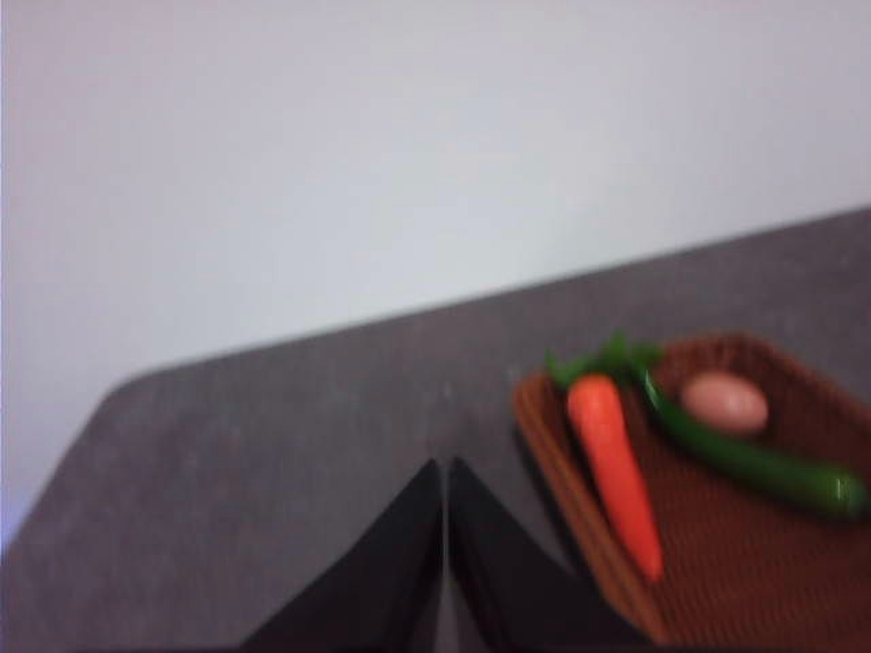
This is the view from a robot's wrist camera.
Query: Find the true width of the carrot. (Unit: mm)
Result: 28 mm
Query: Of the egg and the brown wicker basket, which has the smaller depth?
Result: the brown wicker basket
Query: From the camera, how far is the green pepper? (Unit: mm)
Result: 389 mm
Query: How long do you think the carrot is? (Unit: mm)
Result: 134 mm
